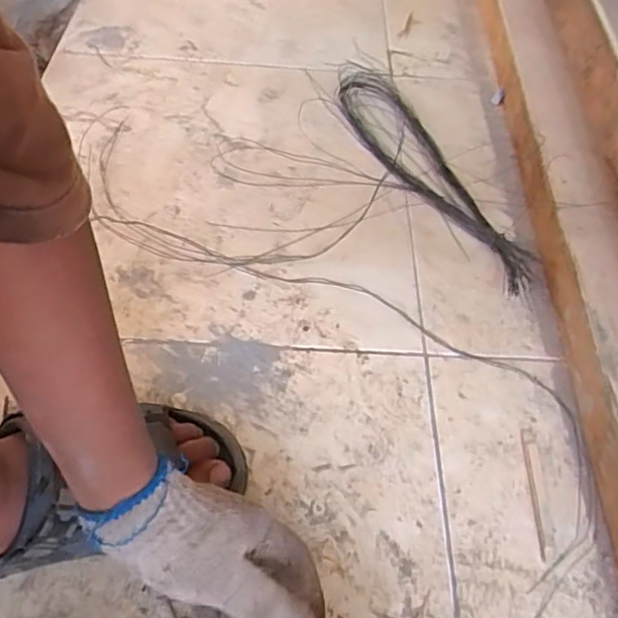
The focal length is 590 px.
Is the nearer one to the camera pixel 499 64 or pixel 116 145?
pixel 116 145

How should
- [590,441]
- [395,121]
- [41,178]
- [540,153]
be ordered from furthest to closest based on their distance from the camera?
[395,121] > [540,153] > [590,441] > [41,178]

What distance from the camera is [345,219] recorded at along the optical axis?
0.695 meters

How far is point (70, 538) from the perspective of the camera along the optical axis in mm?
422

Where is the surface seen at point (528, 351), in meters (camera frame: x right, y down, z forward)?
(0.222, 0.043, 0.602)

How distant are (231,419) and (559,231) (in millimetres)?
396

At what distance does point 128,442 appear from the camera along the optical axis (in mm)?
316

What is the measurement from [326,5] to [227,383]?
2.384ft

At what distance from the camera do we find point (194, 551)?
31.9cm

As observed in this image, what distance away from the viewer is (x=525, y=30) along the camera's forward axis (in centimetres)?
89.4

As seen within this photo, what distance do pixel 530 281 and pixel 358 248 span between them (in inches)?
7.37

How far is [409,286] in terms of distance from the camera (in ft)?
2.113

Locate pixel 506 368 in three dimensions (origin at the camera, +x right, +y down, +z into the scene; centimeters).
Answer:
(19.5, 5.8, 58.8)

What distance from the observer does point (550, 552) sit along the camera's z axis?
0.478 m

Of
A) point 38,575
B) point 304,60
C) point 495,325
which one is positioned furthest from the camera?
point 304,60

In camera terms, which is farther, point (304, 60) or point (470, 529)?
point (304, 60)

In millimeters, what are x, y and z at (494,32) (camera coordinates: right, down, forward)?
(288, -430, 924)

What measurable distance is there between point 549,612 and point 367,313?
1.001ft

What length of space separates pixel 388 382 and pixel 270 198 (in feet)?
0.902

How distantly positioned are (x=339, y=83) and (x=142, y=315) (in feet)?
1.502

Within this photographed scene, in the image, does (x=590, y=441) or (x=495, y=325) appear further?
(x=495, y=325)

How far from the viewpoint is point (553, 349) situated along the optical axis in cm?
60.3

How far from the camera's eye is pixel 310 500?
1.638 feet
